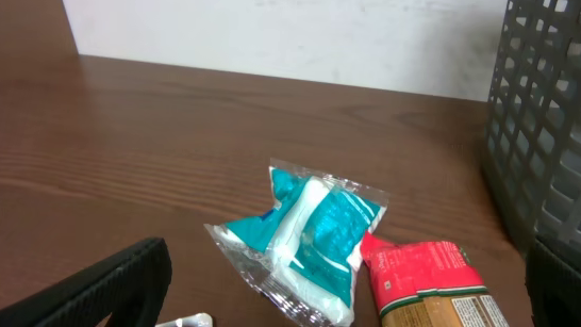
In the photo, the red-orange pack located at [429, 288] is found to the right of the gripper.
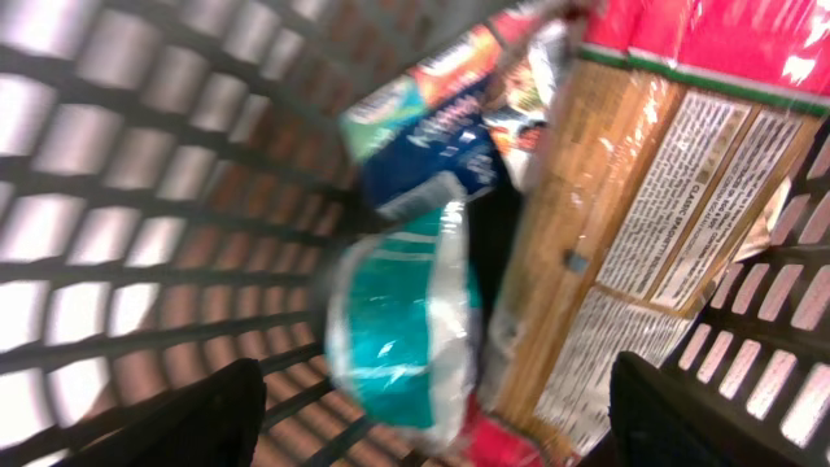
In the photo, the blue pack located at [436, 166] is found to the right of the gripper.
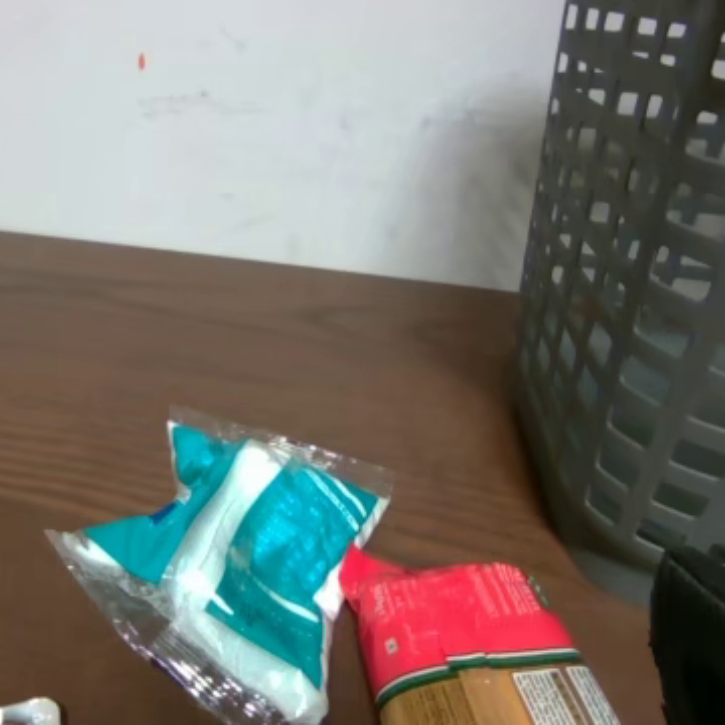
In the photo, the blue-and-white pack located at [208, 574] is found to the left of the gripper.
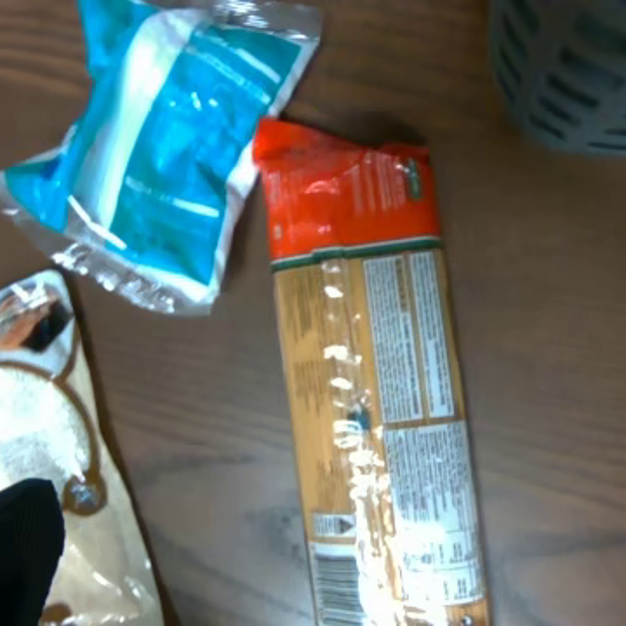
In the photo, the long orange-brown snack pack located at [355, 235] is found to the right of the gripper.
